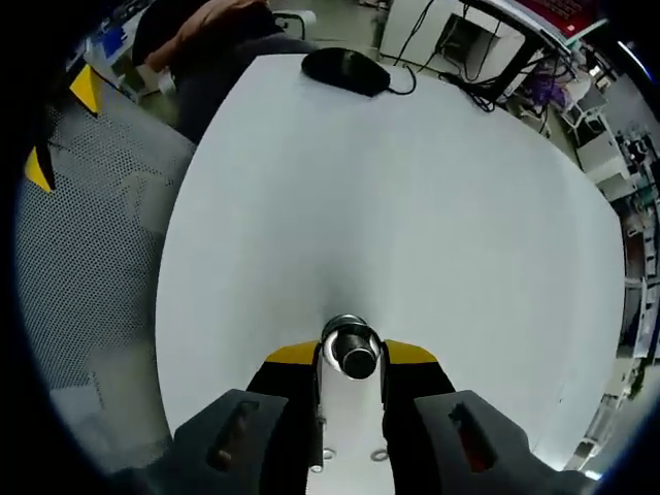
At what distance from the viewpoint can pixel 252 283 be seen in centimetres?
16.7

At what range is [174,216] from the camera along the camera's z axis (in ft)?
0.552

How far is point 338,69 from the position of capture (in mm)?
192

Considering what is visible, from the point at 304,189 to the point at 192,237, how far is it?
0.382 feet

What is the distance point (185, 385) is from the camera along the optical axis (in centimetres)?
14.0

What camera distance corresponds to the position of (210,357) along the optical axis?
0.494 ft

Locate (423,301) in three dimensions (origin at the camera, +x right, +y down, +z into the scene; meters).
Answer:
(0.069, 0.047, 0.177)

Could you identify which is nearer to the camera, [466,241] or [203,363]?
[203,363]

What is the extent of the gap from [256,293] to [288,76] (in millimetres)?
264

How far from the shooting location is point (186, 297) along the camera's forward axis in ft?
0.516

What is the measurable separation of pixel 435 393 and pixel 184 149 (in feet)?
0.974

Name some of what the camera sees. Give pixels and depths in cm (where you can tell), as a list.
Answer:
- black mouse [345, 70]: 19.3 cm
- grey mesh chair [93, 248]

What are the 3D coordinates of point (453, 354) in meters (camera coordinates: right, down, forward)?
(0.104, 0.101, 0.171)

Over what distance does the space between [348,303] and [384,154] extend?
0.145 meters

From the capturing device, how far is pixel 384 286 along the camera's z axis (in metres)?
0.176

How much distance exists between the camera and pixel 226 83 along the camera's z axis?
426 millimetres

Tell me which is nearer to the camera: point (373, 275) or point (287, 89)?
point (373, 275)
